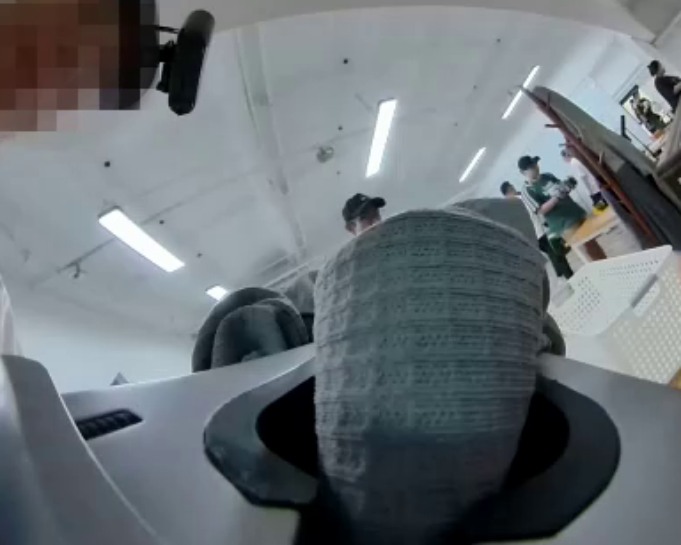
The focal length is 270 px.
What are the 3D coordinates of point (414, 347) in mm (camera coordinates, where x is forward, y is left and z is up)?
(69, -18, -20)

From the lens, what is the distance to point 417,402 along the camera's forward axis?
2.71 inches

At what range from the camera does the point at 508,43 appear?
9.096 feet

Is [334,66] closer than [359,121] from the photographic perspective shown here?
Yes

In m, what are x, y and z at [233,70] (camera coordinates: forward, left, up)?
(1.792, 0.962, 1.547)

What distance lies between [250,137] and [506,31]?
4.137 meters

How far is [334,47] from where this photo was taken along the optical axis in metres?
2.089

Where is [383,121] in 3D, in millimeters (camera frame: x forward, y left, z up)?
(2347, -380, 1475)

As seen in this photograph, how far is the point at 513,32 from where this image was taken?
2.563 m

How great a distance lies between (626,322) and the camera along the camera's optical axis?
28.9 centimetres

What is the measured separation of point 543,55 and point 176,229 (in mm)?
6408

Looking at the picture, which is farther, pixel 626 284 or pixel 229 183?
pixel 229 183

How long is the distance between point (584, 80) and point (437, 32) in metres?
3.250

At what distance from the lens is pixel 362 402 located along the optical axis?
75 mm

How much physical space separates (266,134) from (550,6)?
2.754 metres

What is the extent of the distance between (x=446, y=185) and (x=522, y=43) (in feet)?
11.215

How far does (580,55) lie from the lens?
101.17 inches

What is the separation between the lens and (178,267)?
2773 millimetres

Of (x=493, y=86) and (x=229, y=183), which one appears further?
(x=493, y=86)

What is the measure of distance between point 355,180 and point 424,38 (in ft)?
8.051

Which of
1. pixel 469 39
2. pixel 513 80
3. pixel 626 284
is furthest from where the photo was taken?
pixel 513 80

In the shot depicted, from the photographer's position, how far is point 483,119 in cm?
439.6

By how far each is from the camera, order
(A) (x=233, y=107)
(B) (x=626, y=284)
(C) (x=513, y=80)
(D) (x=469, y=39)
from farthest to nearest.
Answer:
(C) (x=513, y=80) > (D) (x=469, y=39) > (A) (x=233, y=107) > (B) (x=626, y=284)
